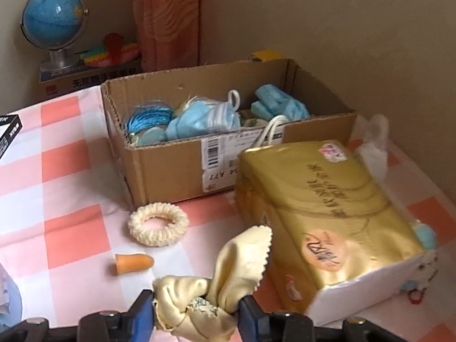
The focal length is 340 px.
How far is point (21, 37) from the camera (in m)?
0.96
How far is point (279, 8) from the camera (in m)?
0.51
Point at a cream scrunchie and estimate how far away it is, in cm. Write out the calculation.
Position in the image: (167, 235)
Opposite edges: (128, 224), (188, 224)
Apparent span = 188 - 128 = 60 px
Actual span ≈ 4.9 cm
Distance from the camera = focal length × actual span / apparent span = 340 × 4.9 / 60 = 27.8 cm
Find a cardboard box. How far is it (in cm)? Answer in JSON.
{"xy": [174, 170], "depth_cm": 26.8}
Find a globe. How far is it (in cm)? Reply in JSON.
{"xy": [54, 20], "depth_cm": 81.5}
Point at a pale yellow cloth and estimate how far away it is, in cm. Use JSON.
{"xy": [206, 323], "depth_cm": 13.9}
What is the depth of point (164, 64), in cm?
85.1
